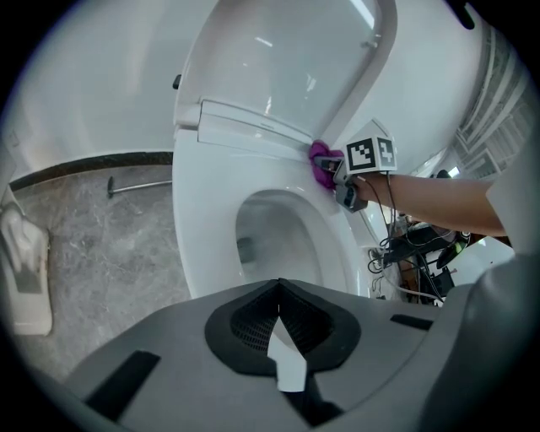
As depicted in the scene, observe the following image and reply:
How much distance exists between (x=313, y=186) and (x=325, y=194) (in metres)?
0.042

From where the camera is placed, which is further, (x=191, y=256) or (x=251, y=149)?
(x=251, y=149)

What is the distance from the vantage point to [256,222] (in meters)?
0.420

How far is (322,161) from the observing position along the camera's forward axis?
29.6cm

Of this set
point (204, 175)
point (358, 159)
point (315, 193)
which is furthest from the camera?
point (315, 193)

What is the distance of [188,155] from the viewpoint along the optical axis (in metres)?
0.161

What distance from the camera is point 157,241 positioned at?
43.1 cm

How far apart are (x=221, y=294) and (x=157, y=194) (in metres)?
0.719

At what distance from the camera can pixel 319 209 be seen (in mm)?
308

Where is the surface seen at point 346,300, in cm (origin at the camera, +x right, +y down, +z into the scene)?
(4.4, 5.3, 6.5)

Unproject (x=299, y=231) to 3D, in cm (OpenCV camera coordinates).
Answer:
(7.8, 5.1, 41.0)

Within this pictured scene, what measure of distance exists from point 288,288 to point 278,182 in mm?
210

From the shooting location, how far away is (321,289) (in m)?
0.084

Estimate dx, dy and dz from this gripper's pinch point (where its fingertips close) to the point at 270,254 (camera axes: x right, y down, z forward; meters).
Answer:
(-0.025, 0.087, 0.343)

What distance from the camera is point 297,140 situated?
0.308 metres

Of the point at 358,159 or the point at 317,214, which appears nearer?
the point at 358,159

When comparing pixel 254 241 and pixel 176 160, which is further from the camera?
pixel 254 241

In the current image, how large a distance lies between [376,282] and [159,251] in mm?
1976

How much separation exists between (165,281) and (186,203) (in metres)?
0.497

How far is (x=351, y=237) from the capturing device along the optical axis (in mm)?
303

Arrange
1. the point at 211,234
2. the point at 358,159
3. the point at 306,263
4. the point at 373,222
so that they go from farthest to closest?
1. the point at 373,222
2. the point at 306,263
3. the point at 358,159
4. the point at 211,234

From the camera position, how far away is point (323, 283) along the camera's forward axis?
31.7 centimetres

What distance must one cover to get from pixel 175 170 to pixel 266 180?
0.508 feet

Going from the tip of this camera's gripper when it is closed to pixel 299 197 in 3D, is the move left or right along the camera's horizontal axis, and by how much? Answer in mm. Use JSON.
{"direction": "right", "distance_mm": 50}

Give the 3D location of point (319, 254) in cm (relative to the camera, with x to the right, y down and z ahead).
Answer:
(12.4, 10.9, 34.2)

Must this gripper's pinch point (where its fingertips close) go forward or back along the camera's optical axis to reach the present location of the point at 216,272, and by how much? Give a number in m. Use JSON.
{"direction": "forward", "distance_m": 0.020}

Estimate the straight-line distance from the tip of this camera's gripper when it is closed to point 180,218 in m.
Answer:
0.129
